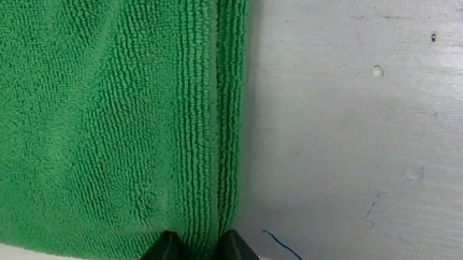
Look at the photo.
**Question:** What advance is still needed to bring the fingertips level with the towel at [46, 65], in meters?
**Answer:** 0.032 meters

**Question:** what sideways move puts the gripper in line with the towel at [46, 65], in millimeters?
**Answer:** 48 millimeters to the left

